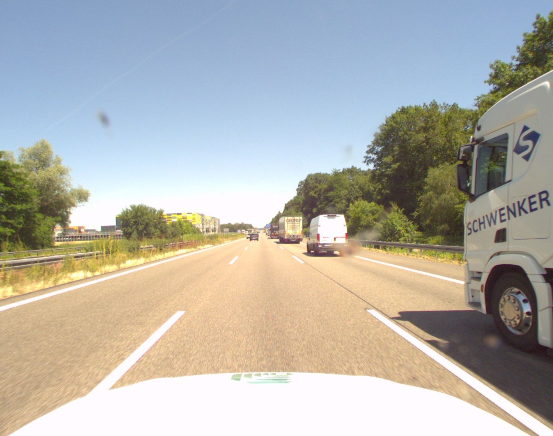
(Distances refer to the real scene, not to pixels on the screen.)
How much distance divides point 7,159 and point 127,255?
4347cm

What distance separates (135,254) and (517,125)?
22.0m

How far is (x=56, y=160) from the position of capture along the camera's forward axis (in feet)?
185

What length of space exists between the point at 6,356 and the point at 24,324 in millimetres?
2023

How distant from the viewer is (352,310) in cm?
747

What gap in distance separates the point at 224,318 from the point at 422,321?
3.46 m

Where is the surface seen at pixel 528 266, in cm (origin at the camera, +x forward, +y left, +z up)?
(476, -303, -59)

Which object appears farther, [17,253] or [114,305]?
[17,253]

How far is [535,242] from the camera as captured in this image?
4629 mm

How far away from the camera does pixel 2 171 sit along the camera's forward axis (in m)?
44.4

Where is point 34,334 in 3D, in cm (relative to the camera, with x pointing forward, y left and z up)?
(572, 387, -184)

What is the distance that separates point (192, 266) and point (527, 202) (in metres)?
15.7

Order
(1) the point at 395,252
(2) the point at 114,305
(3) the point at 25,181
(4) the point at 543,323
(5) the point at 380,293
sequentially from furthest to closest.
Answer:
(3) the point at 25,181 → (1) the point at 395,252 → (5) the point at 380,293 → (2) the point at 114,305 → (4) the point at 543,323

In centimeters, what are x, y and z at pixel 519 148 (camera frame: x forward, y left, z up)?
(507, -309, 88)

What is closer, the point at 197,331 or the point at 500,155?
the point at 500,155

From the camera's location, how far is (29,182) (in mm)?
48389

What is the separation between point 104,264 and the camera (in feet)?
56.6

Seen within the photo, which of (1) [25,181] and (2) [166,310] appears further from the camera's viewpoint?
(1) [25,181]

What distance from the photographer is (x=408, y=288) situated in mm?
10361

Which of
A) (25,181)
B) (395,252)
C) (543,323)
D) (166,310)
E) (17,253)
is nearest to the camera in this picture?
(543,323)

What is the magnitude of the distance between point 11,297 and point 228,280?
6.27 m

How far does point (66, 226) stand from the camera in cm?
6146

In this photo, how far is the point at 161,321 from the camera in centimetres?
659
